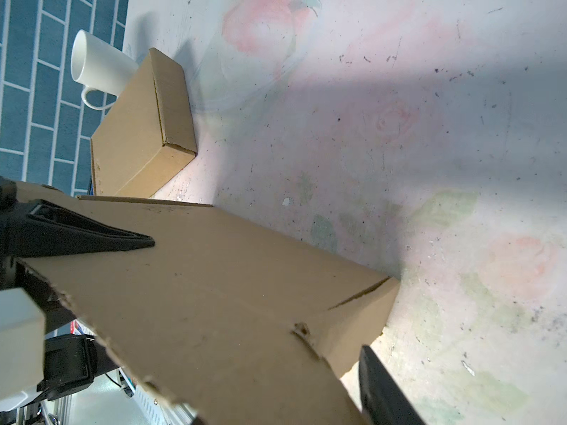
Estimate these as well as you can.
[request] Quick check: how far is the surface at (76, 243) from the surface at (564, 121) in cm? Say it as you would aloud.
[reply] Thirty-four centimetres.
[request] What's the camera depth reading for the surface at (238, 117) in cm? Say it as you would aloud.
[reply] Thirty-six centimetres.
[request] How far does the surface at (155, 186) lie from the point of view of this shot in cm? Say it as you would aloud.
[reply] Forty-seven centimetres.
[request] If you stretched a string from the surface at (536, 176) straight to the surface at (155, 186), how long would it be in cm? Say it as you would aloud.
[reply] Fifty-two centimetres.
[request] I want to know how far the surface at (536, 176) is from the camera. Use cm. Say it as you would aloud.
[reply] Sixteen centimetres.
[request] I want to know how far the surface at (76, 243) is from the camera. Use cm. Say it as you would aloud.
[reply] Sixteen centimetres.
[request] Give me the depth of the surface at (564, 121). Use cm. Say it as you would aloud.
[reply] Sixteen centimetres.
